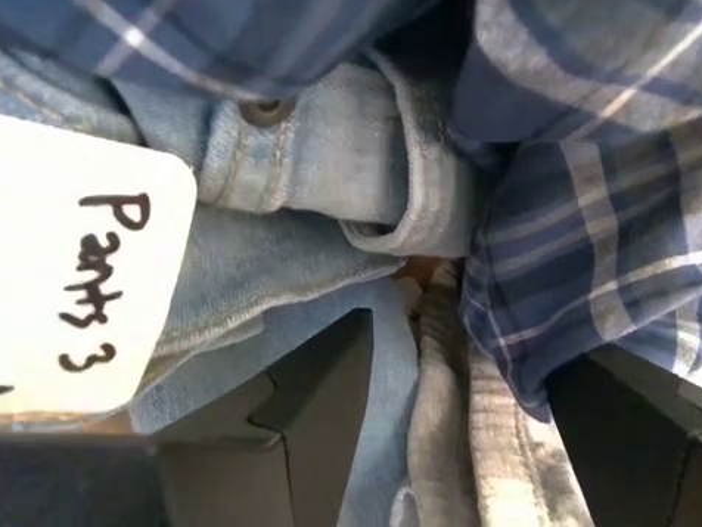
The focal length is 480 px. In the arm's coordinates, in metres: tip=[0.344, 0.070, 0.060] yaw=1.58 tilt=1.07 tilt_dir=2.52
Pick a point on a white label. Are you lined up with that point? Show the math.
White label: pixel (43, 262)
Where the gripper would land, going straight down: (454, 343)
Gap right in the image ≈ -0.076 m
Gap up in the image ≈ 0.000 m
Image right, in the arm's axes = (cos(yaw), sin(yaw)) = (cos(1.58), sin(1.58)) = (-0.009, 1.000)
Image up, in the arm's axes = (-sin(yaw), cos(yaw)) = (-1.000, -0.009)
Move = gap right · image right + gap up · image up = -0.076 · (-0.009, 1.000) + 0.000 · (-1.000, -0.009) = (0.001, -0.076) m
New position = tip + move = (0.344, 0.070) + (0.001, -0.076) = (0.345, -0.006) m
Distance to move = √(0.001² + (-0.076)²) = 0.076 m
Lined up (within 0.02 m)? 0.076 ≥ 0.02, so no
